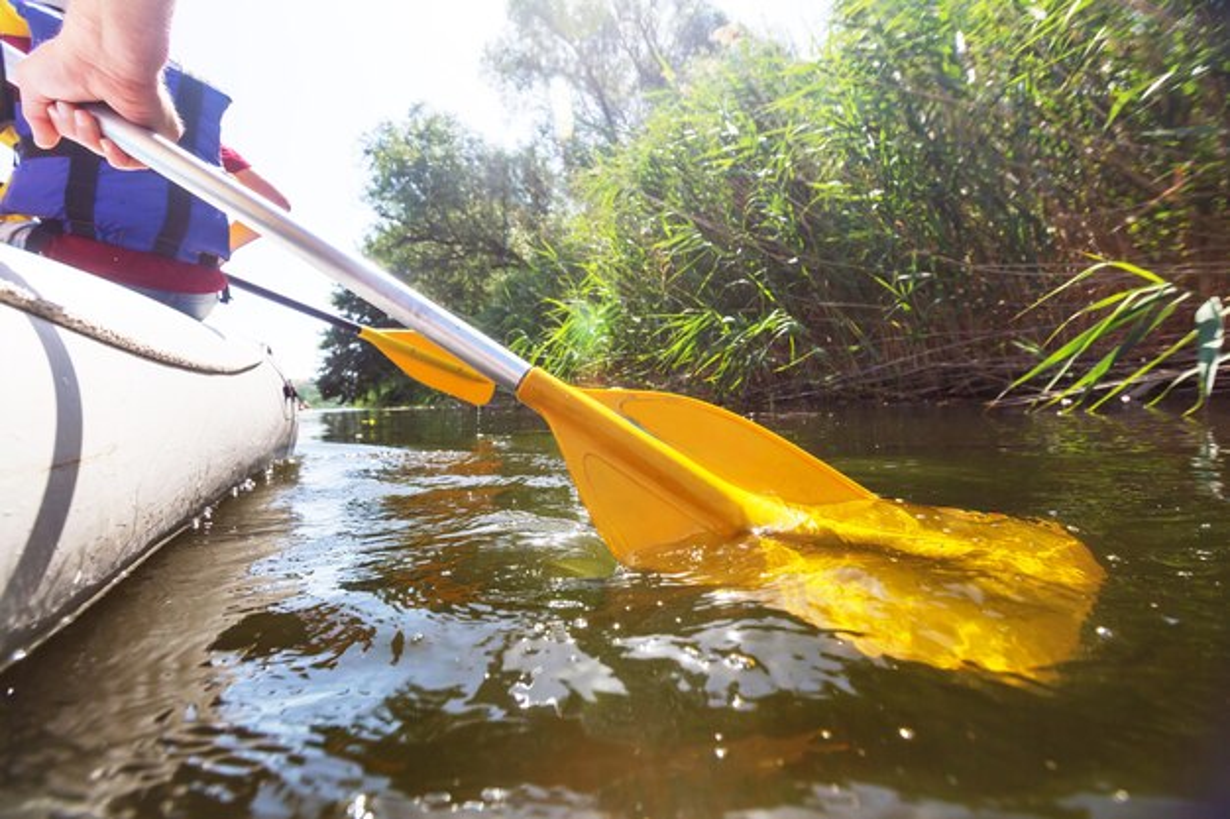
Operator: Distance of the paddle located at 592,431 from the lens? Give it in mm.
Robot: Around 634 mm.
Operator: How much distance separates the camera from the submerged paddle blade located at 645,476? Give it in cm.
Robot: Around 61.6 cm.
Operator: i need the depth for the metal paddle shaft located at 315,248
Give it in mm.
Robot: Around 638 mm.
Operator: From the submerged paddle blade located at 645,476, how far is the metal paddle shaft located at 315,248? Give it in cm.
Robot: Around 31.0 cm.
